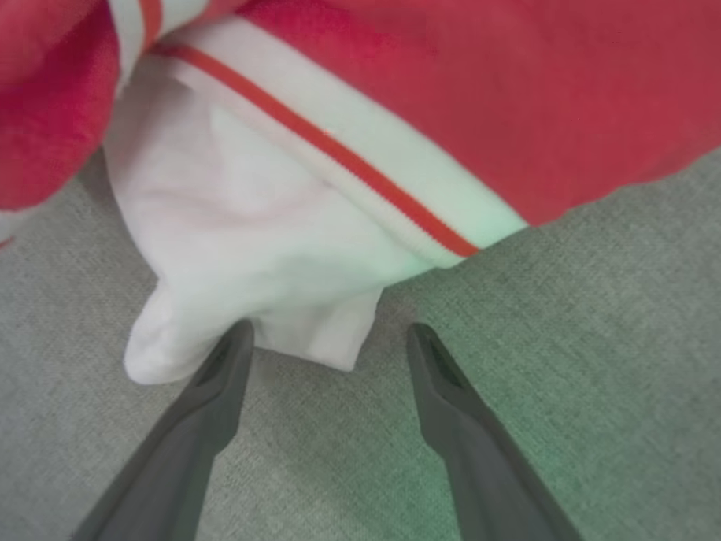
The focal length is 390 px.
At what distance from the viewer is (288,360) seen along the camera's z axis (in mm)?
110

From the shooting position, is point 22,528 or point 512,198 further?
point 22,528

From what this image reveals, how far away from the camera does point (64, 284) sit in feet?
0.370

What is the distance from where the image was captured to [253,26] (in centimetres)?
7.3

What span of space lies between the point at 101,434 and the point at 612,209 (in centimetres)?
16.3

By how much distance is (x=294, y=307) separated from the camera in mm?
90

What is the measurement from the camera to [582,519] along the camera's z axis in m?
0.108

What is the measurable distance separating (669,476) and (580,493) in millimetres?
24

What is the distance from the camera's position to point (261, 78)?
0.074m

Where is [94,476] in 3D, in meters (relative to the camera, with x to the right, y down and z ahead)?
(-0.083, 0.065, 0.114)

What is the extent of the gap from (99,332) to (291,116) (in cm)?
9.1

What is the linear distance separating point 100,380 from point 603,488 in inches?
5.76

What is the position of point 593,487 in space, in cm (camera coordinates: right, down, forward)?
(6.2, 5.7, 10.8)

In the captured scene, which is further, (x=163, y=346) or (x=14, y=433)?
(x=14, y=433)

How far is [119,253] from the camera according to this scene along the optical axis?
0.111 m

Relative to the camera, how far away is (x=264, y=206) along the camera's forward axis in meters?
0.080

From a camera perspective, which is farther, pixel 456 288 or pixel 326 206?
pixel 456 288

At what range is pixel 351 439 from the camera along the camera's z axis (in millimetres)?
110

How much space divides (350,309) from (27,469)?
122 mm

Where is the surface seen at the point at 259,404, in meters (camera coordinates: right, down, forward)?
(-0.029, 0.039, 0.110)

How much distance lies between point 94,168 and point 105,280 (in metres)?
0.034
